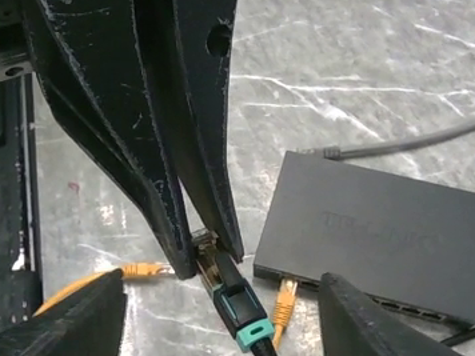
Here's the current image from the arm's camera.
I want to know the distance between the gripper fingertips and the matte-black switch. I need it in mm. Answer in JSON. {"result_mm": 256}
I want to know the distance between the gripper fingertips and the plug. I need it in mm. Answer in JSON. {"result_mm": 18}
